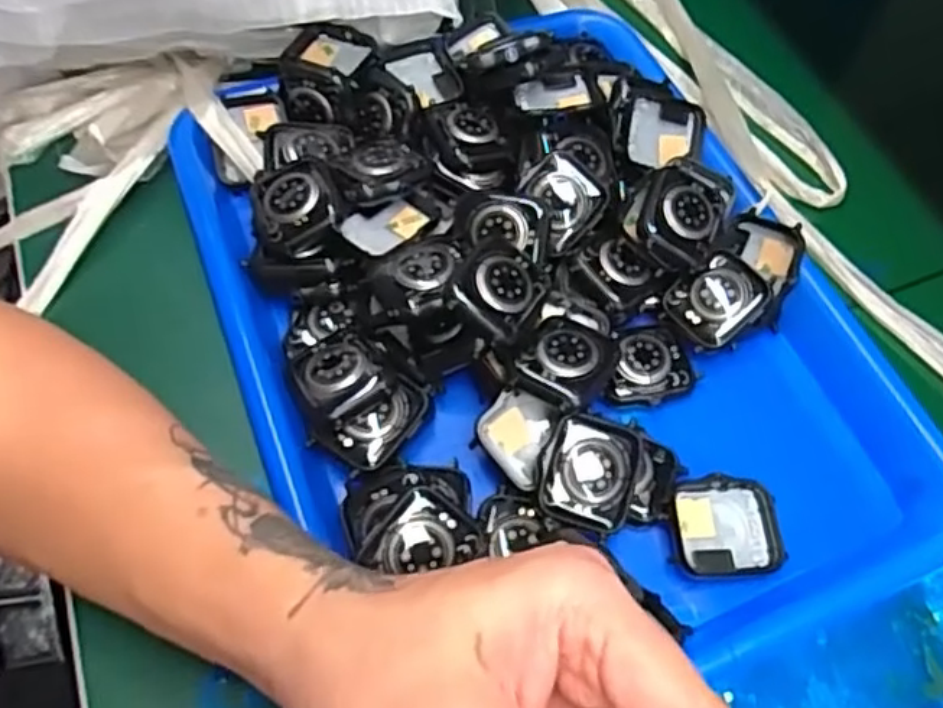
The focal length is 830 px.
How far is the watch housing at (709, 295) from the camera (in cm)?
37.1
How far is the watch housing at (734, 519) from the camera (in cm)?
32.9
